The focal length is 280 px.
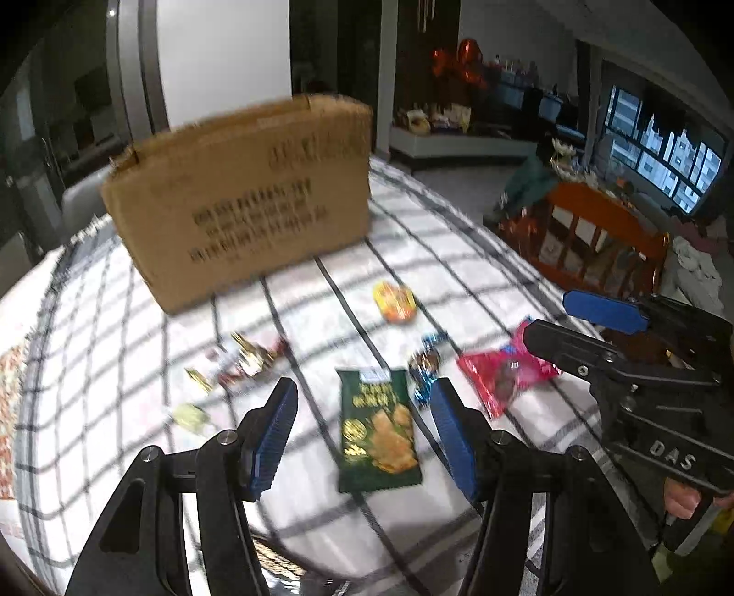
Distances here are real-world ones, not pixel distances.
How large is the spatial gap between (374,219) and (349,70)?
316.0 cm

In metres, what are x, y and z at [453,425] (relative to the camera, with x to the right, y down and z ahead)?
(0.030, 0.038, 0.086)

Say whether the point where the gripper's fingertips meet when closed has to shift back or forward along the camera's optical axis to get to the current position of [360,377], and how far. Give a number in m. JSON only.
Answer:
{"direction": "forward", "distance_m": 0.062}

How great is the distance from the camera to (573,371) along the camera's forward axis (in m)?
0.096

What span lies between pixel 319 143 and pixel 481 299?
205 mm

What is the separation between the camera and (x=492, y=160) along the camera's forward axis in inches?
98.17

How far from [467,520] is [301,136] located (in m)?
0.298

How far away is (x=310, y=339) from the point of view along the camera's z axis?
0.742 ft

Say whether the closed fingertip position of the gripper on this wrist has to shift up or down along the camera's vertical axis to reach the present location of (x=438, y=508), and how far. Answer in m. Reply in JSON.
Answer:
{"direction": "down", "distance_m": 0.090}

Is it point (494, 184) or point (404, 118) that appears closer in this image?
point (404, 118)

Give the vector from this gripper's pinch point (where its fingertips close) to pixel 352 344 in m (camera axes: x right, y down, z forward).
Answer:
(-0.009, -0.009, 0.094)

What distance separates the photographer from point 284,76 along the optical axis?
925 mm

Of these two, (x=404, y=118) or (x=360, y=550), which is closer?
(x=360, y=550)

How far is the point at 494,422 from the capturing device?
0.181 meters

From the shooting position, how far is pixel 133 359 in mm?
202

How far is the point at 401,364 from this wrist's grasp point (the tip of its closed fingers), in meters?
0.088

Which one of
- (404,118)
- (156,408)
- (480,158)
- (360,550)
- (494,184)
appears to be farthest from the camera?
(480,158)

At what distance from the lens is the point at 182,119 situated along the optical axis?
837mm

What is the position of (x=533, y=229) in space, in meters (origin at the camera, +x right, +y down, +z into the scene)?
(0.323, -0.158, 0.452)

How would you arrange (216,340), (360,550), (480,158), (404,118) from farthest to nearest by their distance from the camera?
1. (480,158)
2. (404,118)
3. (216,340)
4. (360,550)

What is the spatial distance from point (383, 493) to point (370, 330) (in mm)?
129

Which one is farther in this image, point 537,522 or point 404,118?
point 404,118

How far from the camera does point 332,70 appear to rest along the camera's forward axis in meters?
2.420

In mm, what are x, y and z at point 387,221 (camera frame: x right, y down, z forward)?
(30, -114, 343)

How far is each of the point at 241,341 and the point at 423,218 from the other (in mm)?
268

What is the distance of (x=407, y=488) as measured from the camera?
0.153 m

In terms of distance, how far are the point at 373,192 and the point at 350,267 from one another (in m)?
0.178
